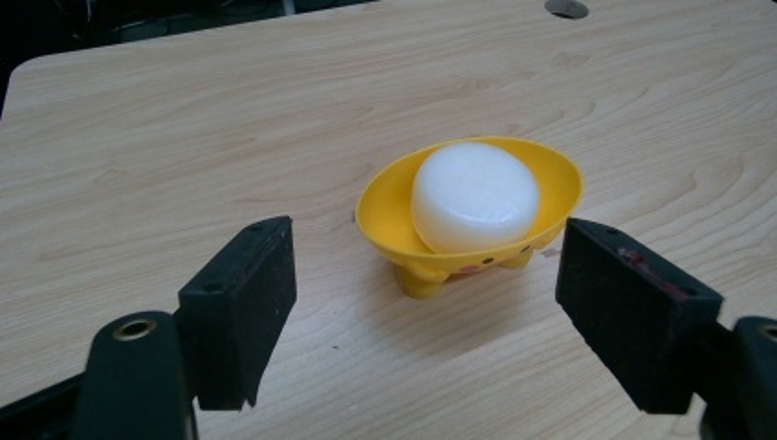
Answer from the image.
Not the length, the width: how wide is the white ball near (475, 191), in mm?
Just about 63mm.

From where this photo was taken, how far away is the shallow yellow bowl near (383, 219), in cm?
Close to 21.8cm.

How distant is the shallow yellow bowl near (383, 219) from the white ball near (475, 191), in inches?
Close to 2.0in.

